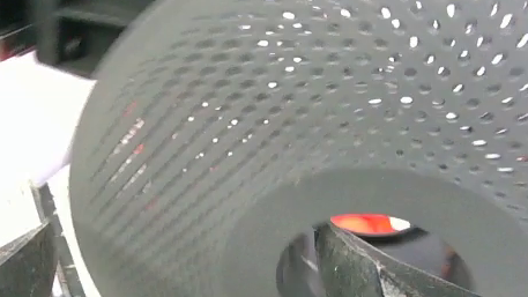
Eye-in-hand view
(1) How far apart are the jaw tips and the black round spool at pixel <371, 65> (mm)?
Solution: 79 mm in a straight line.
